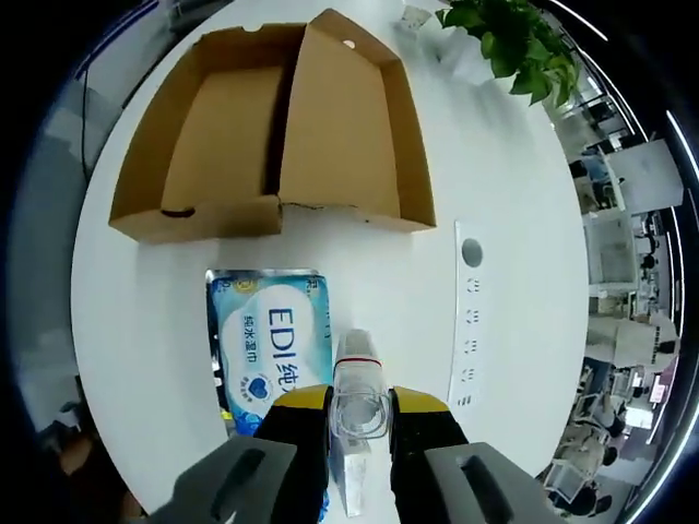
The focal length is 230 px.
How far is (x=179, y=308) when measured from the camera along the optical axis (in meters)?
0.183

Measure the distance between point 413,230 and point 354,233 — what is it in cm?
6.6

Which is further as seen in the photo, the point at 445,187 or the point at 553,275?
the point at 553,275

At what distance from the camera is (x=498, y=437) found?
31.2 centimetres

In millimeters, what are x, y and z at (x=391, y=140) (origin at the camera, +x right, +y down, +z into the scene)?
(39, -180, 255)

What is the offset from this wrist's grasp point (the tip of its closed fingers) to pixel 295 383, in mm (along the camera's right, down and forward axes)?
(-60, 21, 27)

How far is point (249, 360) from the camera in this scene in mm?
142

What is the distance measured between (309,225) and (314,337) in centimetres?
11.8

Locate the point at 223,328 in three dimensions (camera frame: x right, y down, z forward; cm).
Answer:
(-9.7, 3.4, 13.9)

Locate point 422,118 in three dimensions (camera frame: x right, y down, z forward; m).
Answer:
(0.095, -0.252, 0.286)

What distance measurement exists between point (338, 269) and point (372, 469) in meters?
0.271

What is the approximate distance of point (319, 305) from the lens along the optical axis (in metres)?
0.182

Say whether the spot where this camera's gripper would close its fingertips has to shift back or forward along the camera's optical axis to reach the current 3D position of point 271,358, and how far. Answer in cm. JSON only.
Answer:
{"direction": "forward", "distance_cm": 2.2}

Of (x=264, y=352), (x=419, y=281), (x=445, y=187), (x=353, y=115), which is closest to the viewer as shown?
(x=264, y=352)

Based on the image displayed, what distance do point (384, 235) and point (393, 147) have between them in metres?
0.118

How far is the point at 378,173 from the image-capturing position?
23.6 cm

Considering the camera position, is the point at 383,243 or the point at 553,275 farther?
the point at 553,275

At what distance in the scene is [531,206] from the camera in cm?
36.0

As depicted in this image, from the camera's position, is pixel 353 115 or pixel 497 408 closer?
pixel 353 115

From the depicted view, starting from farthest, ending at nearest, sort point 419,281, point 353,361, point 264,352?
1. point 419,281
2. point 264,352
3. point 353,361

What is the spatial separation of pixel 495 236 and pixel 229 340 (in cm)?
36.4

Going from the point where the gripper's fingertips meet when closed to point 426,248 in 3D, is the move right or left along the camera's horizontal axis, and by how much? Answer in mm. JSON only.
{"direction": "right", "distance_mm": 68}

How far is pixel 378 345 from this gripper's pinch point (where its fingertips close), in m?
0.120

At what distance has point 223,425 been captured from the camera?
18.7cm

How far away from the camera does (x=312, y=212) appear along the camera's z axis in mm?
231

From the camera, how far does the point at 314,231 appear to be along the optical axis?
23.0cm

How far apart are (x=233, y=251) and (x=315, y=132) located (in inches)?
5.40
